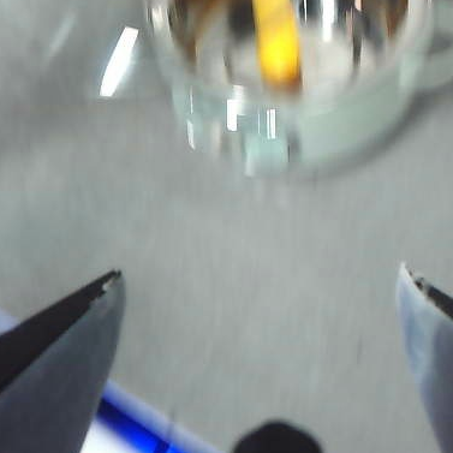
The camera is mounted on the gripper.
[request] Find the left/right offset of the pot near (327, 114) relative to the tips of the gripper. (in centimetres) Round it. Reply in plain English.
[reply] The lateral move that lines the hand up with the pot near (327, 114) is 4 centimetres right.
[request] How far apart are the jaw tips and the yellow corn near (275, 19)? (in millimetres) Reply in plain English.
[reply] The gap from the gripper tips to the yellow corn near (275, 19) is around 404 millimetres.
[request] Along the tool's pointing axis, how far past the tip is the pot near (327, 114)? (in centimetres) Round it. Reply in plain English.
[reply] Counting only the direction the gripper points, the pot near (327, 114) is ahead of the jaw tips by 29 centimetres.
